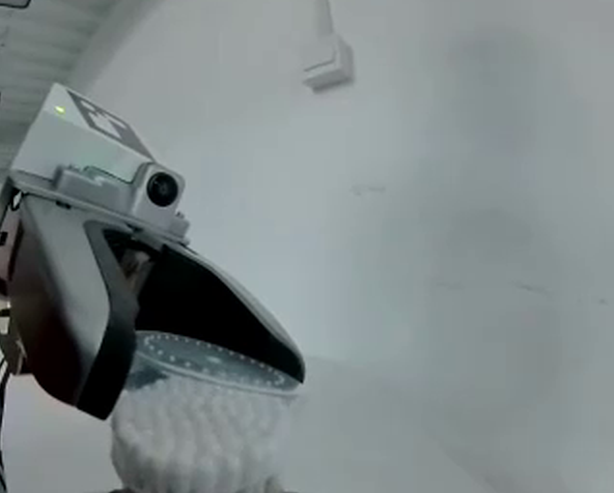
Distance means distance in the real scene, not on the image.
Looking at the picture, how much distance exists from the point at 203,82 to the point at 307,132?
17.01 inches

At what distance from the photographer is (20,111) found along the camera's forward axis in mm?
1801

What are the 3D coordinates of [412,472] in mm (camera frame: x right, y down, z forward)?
(116, 196, 230)

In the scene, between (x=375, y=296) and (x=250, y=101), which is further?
(x=250, y=101)

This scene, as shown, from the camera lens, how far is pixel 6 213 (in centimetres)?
8.7

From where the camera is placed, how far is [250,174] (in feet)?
2.321

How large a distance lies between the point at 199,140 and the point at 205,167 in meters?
0.093

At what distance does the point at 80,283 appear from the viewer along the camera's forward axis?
0.163ft

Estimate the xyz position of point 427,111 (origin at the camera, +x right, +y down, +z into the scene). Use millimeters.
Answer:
(204, -226, 514)

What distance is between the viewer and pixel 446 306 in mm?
464

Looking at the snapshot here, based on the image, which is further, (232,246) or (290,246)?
(232,246)

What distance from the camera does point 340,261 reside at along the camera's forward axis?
567 millimetres

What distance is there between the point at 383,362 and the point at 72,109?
20.74 inches

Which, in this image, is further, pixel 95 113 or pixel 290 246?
pixel 290 246

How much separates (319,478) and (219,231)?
64.0 cm

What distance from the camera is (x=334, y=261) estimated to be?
573 millimetres

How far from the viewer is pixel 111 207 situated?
0.392 ft
